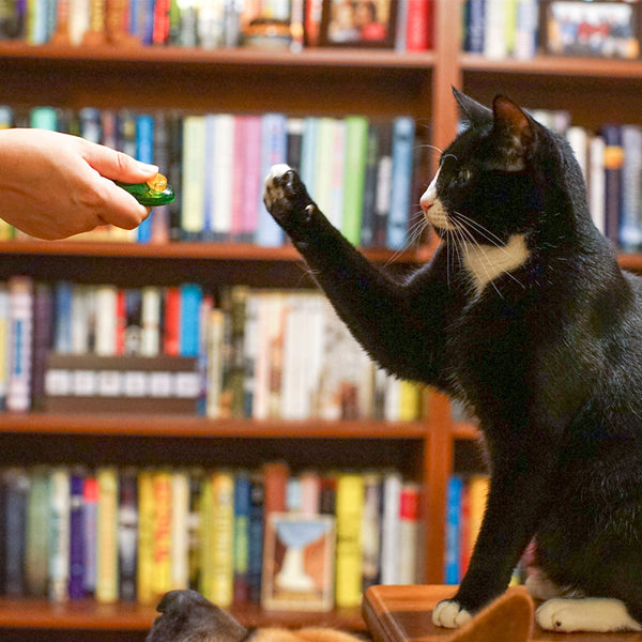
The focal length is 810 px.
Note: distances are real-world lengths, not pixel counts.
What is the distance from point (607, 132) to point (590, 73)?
0.40ft

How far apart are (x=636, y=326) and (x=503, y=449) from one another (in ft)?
0.48

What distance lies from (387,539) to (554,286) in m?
1.14

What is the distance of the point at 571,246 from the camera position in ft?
2.14

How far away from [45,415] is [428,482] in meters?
0.77

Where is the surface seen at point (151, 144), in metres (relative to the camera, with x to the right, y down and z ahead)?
(-0.34, -0.35, 1.63)

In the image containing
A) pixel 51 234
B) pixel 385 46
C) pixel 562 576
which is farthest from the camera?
pixel 385 46

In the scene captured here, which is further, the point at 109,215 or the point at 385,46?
the point at 385,46

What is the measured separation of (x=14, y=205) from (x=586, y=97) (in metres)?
1.50

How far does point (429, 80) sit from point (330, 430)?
74 centimetres

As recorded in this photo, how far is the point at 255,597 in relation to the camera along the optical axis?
1669 millimetres

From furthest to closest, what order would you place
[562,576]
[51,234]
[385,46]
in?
[385,46] → [51,234] → [562,576]

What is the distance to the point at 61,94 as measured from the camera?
72.3 inches

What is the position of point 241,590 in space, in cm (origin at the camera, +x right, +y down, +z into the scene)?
(-16, 55, 166)

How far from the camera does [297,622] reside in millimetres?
1587

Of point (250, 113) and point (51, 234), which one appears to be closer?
point (51, 234)

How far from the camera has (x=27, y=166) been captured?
2.31 ft

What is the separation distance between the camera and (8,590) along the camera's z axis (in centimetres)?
165

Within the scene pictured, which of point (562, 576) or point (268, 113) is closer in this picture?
point (562, 576)

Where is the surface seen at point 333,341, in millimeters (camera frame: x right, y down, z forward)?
(25, 43, 1672)

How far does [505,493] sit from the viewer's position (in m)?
0.62

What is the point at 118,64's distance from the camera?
1.70 meters

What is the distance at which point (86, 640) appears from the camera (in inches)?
69.7
